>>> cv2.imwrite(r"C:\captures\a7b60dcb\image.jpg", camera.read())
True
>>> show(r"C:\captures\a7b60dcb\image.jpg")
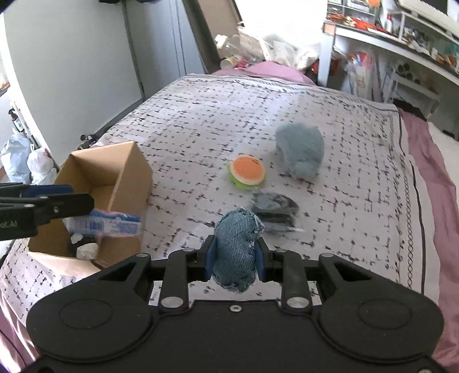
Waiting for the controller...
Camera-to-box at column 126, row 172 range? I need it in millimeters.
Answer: Roughly 270 mm.
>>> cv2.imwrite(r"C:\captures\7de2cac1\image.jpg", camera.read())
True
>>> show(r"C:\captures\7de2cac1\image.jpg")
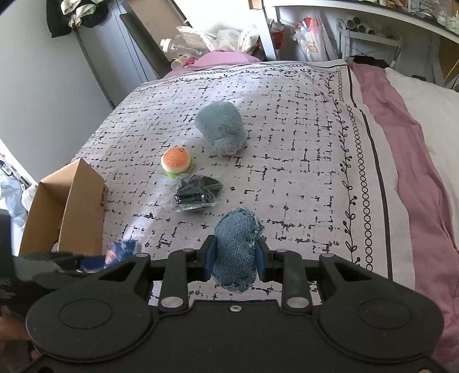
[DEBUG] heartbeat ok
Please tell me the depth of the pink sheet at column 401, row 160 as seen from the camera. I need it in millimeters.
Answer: Roughly 268 mm.
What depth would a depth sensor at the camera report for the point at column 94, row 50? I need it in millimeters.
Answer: Somewhere near 1102 mm.
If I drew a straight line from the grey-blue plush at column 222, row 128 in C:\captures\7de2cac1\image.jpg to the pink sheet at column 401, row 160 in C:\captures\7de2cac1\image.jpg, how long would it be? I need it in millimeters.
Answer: 293 mm or so.
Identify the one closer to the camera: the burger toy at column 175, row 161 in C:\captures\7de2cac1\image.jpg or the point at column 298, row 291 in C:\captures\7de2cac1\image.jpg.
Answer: the point at column 298, row 291 in C:\captures\7de2cac1\image.jpg
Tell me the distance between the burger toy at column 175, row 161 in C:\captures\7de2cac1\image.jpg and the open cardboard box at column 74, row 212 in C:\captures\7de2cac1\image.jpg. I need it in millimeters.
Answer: Roughly 189 mm in a straight line.
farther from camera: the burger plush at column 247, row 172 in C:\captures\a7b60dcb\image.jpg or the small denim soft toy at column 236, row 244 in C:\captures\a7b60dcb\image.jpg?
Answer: That's the burger plush.
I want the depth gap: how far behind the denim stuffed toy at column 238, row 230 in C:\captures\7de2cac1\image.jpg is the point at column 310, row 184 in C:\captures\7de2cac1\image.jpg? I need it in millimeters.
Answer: Looks like 153 mm.
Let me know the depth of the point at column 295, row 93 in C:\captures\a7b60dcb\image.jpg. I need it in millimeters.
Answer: Close to 561 mm.
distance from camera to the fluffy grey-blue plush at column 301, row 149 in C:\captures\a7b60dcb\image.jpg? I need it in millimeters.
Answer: It's about 302 mm away.
